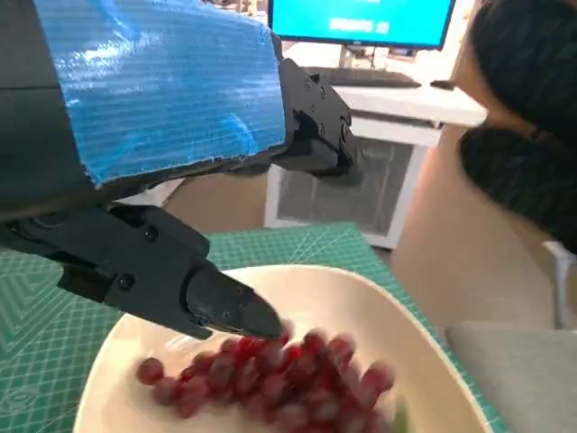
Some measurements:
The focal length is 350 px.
the depth at the spot at [266, 209]? -> About 167.8 cm.
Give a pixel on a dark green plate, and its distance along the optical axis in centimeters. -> I can't find the dark green plate in this picture.
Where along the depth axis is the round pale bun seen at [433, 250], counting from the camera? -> I don't see a round pale bun.
Any grapes in view? -> yes
Please verify whether the lens is less than 9 cm from the spot at [339, 361]. -> no
Compute the depth of the cream plate seen at [425, 344] in camera coordinates. -> Approximately 26.0 cm.
